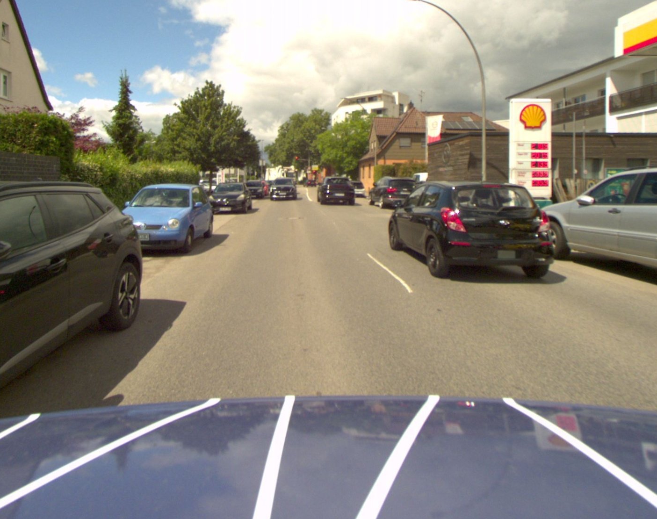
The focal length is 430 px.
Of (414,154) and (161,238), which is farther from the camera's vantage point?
(414,154)

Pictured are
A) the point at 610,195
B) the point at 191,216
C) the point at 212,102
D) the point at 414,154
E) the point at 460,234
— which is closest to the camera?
the point at 460,234

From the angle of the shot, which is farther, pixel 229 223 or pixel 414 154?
pixel 414 154

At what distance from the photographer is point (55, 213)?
344cm

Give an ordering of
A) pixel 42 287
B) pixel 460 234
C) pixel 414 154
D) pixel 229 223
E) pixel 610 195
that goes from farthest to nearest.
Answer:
pixel 414 154 > pixel 229 223 > pixel 610 195 > pixel 460 234 > pixel 42 287

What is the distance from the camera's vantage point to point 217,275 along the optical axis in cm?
743

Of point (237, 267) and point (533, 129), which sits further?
point (533, 129)

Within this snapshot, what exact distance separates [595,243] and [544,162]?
13711 millimetres

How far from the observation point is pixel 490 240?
216 inches

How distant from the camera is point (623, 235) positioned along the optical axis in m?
6.93

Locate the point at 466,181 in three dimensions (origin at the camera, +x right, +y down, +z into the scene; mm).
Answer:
(7127, -4170, 22747)

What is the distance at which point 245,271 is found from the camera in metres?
7.88

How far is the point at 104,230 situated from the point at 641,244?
7208 millimetres

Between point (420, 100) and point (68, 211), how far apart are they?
46.4 m

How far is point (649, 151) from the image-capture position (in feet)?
74.6

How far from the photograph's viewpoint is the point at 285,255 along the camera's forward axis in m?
9.39

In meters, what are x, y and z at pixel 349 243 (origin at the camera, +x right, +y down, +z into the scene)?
(0.47, -0.43, 10.95)

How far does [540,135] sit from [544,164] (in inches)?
52.4

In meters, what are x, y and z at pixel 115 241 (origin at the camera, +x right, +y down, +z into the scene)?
(-2.23, -0.19, 4.29)

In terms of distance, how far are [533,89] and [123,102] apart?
31.8 m

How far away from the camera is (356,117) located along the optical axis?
54252 millimetres

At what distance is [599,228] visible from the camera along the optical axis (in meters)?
7.37

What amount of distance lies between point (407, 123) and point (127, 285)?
4322cm
